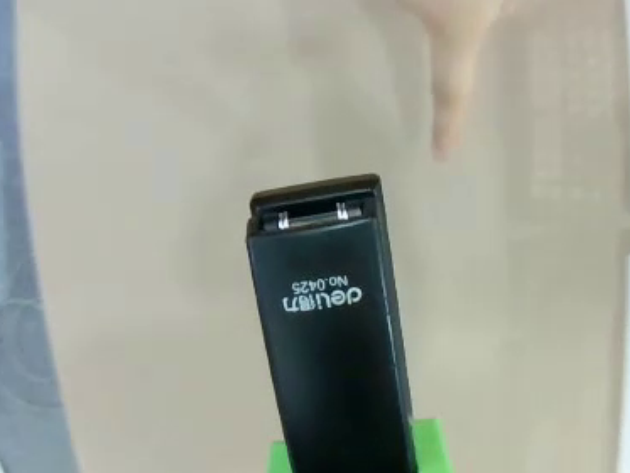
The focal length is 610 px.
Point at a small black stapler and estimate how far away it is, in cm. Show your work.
Position in the image: (333, 369)
Edge pixels: (281, 423), (409, 403)
Span in the image = √((409 − 281)² + (423 − 403)²) = 130 px
True span ≈ 2.8 cm
Depth = focal length × true span ÷ span in the image = 610 × 2.8 ÷ 130 = 13.1 cm
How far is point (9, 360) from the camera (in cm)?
126.7
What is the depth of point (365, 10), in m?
0.384
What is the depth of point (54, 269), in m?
0.384
